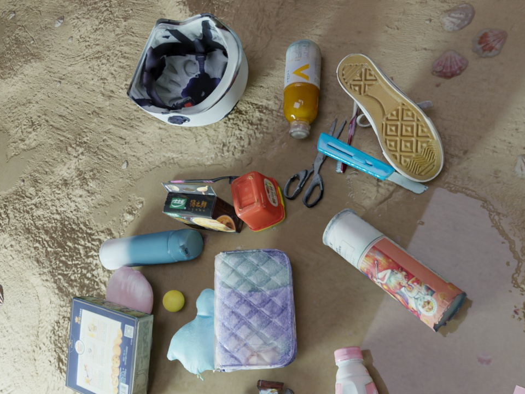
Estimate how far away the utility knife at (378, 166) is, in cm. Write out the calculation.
Edge pixels: (317, 140), (422, 192)
Physical size across the view ≈ 19.6 cm
Apparent size = √((422 − 317)² + (192 − 140)²) = 117 px
Focal length ≈ 500 px
Depth = focal length × physical size ÷ apparent size = 500 × 19.6 ÷ 117 = 83.8 cm
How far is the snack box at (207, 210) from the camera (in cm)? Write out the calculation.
Edge pixels: (162, 211), (242, 222)
Physical size across the view ≈ 14.8 cm
Apparent size = √((242 − 162)² + (222 − 211)²) = 81 px
Depth = focal length × physical size ÷ apparent size = 500 × 14.8 ÷ 81 = 91.4 cm
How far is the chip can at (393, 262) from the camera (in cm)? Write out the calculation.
Edge pixels: (329, 221), (454, 315)
Physical size across the view ≈ 23.3 cm
Apparent size = √((454 − 329)² + (315 − 221)²) = 156 px
Depth = focal length × physical size ÷ apparent size = 500 × 23.3 ÷ 156 = 74.7 cm
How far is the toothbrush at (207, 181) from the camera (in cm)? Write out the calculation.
Edge pixels: (169, 180), (234, 179)
Physical size across the view ≈ 13.2 cm
Apparent size = √((234 − 169)² + (180 − 179)²) = 65 px
Depth = focal length × physical size ÷ apparent size = 500 × 13.2 ÷ 65 = 101.5 cm
